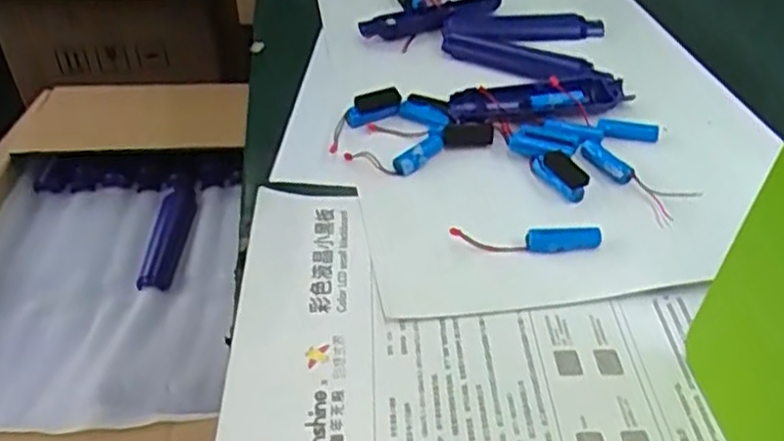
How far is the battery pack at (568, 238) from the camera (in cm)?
52.2
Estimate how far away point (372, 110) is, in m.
0.64
